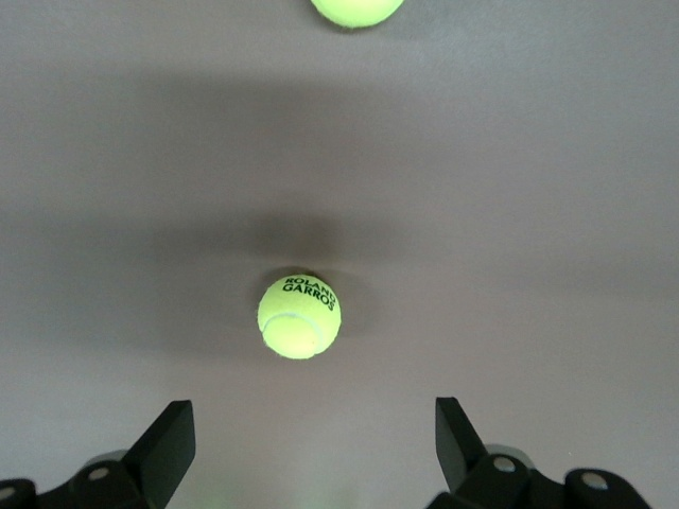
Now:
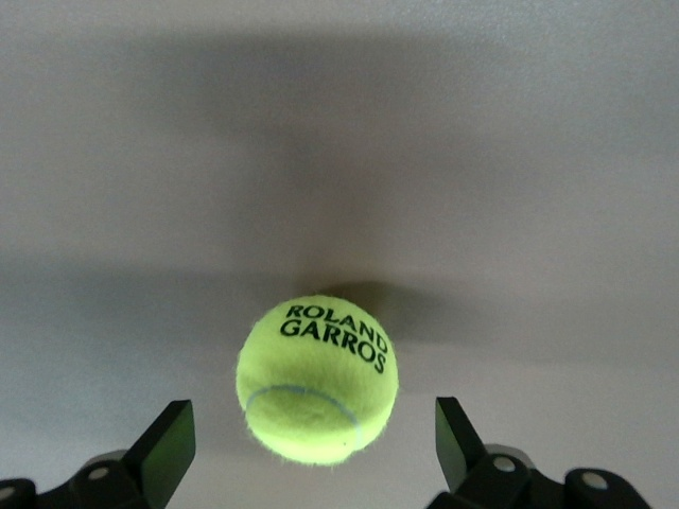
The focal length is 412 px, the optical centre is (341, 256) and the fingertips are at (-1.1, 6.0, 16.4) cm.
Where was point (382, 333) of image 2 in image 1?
[332, 293]
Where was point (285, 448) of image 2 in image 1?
[281, 346]
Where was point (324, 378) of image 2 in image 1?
[304, 310]
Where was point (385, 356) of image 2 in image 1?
[334, 303]
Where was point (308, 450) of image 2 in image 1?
[293, 347]
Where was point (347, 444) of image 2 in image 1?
[314, 343]
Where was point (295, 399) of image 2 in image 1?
[290, 320]
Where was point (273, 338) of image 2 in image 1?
[279, 292]
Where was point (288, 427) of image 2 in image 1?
[284, 334]
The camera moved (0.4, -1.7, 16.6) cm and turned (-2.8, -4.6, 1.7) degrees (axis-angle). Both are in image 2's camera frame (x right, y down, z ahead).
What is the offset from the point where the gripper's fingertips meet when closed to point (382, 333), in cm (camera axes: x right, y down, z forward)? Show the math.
Match in image 1: (332, 293)
Lens distortion: small
With the camera's turn undone = (332, 293) rotated by (2.8, 4.6, -1.7) degrees = (366, 273)
Parallax in y = 273 − 333 = -60 px
Pixels from centre = 273 − 256 = 17 px
Depth = (focal length × move down − pixels from centre × move ahead) ÷ parallax = (412 × (-1.7) − 17 × 16.6) ÷ (-60) = (-700.4 − 282.2) ÷ (-60) = -982.6 ÷ (-60) = 16.4 cm
Right of the camera = (x − centre x) × depth ÷ focal length = (382 − 341) × 16.4 ÷ 412 = 1.6 cm
Down from the camera = (y − centre y) × depth ÷ focal length = (333 − 256) × 16.4 ÷ 412 = 3.1 cm
From the fingertips = (right, down, depth) − fingertips = (1.6, 3.1, 16.4) − (-1.1, 6.0, 16.4) = (2.7, -2.9, 0.0) cm
Between the fingers? no
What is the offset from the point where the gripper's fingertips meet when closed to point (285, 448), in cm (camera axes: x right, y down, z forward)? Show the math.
Match in image 1: (281, 346)
Lens distortion: small
With the camera's turn undone = (281, 346) rotated by (2.8, 4.6, -1.7) degrees = (317, 326)
Parallax in y = 326 − 448 = -122 px
Pixels from centre = 326 − 256 = 70 px
Depth = (focal length × move down − pixels from centre × move ahead) ÷ parallax = (412 × (-1.7) − 70 × 16.6) ÷ (-122) = (-700.4 − 1162) ÷ (-122) = -1862.4 ÷ (-122) = 15.3 cm
Right of the camera = (x − centre x) × depth ÷ focal length = (285 − 341) × 15.3 ÷ 412 = -2.1 cm
Down from the camera = (y − centre y) × depth ÷ focal length = (448 − 256) × 15.3 ÷ 412 = 7.1 cm
From the fingertips = (right, down, depth) − fingertips = (-2.1, 7.1, 15.3) − (-1.1, 6.0, 16.4) = (-1.0, 1.1, -1.1) cm
Between the fingers? maybe
